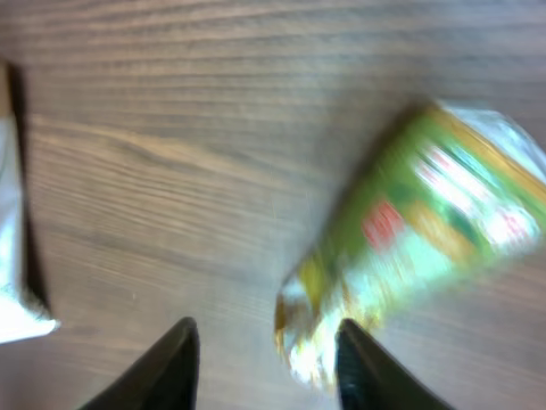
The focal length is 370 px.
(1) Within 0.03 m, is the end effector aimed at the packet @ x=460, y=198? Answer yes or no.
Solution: no
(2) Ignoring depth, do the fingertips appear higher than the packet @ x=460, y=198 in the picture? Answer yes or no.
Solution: no
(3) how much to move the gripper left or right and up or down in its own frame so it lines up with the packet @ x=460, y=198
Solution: 6.0 cm to the right, 2.5 cm up
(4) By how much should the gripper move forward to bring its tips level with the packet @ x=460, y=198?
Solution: 3.3 cm
